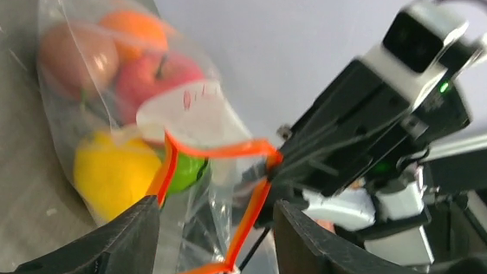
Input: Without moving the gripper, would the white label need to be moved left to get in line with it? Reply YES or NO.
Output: NO
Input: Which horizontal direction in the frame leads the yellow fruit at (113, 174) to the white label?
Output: right
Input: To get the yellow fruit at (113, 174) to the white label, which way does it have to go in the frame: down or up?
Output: up
